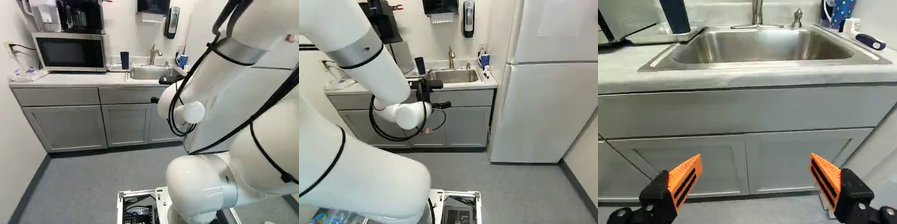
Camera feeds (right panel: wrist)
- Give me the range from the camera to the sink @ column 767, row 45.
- approximately 28.5 in
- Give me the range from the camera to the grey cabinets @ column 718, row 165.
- approximately 23.3 in
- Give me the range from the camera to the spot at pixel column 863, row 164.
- approximately 20.4 in
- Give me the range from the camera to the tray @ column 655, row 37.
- approximately 20.7 in
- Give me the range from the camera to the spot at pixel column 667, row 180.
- approximately 4.7 in
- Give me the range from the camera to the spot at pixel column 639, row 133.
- approximately 17.4 in
